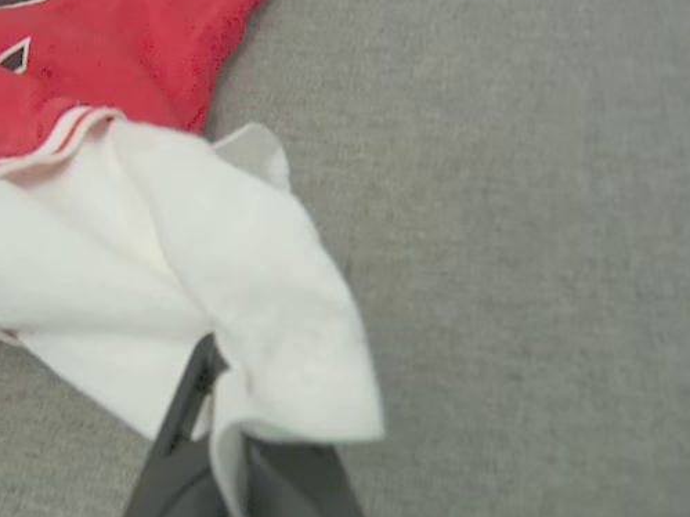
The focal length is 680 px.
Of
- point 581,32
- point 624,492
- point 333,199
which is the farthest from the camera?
point 581,32

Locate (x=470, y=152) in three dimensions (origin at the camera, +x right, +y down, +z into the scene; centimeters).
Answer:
(3.8, -3.2, 22.1)

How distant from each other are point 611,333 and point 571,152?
0.06 meters

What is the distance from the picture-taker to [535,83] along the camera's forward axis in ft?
0.79

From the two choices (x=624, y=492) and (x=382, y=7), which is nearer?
(x=624, y=492)

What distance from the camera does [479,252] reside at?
19.8 cm

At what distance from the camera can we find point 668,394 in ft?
0.57

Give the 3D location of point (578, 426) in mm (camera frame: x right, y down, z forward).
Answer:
(56, 41, 170)

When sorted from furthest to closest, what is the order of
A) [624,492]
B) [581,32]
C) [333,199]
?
[581,32]
[333,199]
[624,492]

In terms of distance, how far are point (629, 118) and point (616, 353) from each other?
85mm

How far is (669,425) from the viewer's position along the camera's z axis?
0.562 feet

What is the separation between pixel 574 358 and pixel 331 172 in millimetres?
89

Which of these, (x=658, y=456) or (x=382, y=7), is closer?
(x=658, y=456)

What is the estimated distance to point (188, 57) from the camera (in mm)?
240

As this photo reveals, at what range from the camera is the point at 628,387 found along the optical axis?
17.6cm

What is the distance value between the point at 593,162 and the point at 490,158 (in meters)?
0.03

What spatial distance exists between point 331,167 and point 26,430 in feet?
0.39

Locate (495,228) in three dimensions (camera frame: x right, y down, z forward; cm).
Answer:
(4.2, -0.8, 20.3)

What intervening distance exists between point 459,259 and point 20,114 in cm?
13.9

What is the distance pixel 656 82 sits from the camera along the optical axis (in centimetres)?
23.9

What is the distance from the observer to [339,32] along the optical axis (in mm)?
260

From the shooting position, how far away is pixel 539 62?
0.25 meters

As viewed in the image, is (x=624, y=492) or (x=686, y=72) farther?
(x=686, y=72)
